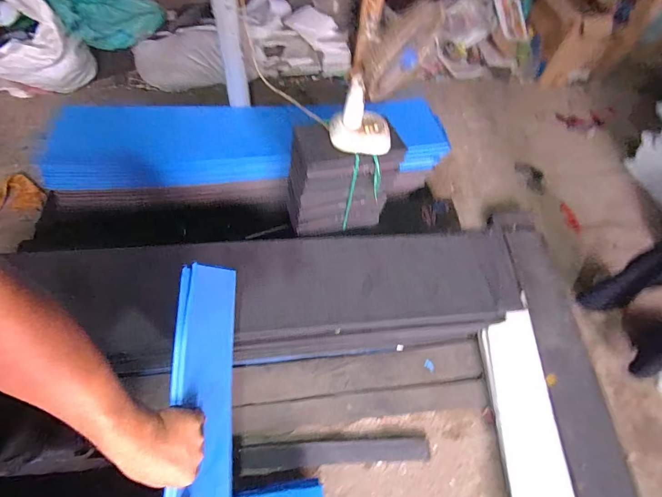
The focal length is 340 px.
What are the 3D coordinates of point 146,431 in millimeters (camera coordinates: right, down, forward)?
(-222, 220, 412)

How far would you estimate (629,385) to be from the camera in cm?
119.2

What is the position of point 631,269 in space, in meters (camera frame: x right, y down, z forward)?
(1.018, 0.070, 1.157)

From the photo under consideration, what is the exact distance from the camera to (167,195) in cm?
122.3

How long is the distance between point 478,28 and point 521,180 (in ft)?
3.313

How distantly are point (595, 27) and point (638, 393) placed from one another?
1.803m

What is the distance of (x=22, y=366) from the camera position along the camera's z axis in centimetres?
33.7

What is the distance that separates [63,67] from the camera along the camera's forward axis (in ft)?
4.992

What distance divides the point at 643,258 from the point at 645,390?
0.461m

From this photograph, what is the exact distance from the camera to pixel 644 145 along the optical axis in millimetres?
1653

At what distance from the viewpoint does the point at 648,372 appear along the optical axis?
46.15 inches

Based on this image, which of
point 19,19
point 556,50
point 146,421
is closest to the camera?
point 146,421

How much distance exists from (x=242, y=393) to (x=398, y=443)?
0.524 metres

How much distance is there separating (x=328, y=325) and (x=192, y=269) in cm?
55.4

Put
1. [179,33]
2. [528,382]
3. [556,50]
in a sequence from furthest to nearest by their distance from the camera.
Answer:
[556,50], [179,33], [528,382]

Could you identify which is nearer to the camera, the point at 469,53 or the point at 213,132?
the point at 213,132

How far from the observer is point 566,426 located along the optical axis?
3.575 ft

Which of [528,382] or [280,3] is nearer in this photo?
[528,382]

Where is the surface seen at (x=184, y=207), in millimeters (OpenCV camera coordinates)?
(-543, -151, 1270)

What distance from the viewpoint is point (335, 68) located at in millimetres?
1858

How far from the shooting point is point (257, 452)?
1.035m

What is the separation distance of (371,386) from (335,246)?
0.502 m

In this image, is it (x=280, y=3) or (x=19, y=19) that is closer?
(x=19, y=19)
